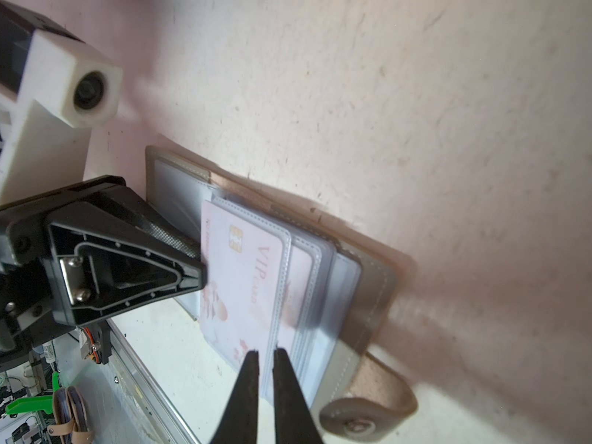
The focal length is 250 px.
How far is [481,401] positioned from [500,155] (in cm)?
7.4

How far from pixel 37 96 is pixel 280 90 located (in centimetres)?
10.6

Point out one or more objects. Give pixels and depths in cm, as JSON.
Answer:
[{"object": "card holder", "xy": [367, 276], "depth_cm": 9.7}, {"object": "top credit card", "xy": [244, 269], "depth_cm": 11.8}]

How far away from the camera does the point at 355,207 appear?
0.10m

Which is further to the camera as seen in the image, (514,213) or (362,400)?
(362,400)

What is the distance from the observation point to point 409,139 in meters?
0.08

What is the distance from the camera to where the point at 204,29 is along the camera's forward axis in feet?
0.37

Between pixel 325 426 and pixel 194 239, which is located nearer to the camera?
pixel 325 426

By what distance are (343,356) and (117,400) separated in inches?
16.08

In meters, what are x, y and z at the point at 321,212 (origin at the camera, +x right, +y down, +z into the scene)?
(0.009, -0.004, 0.103)

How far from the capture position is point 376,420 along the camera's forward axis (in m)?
0.11

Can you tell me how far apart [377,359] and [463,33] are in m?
0.10

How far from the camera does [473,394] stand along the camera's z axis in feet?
0.29

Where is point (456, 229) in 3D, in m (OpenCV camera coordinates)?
(0.048, 0.002, 0.081)

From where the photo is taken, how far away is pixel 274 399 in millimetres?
71

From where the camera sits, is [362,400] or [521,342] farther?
[362,400]

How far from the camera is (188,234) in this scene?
15.0 cm

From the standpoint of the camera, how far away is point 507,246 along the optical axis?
0.251 feet
